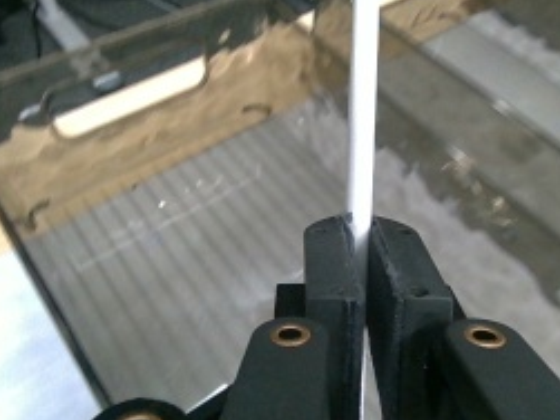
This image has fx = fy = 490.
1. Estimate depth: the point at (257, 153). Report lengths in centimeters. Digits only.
28.9
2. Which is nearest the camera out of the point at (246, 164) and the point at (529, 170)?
point at (529, 170)
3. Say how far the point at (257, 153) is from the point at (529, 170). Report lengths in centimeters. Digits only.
14.8
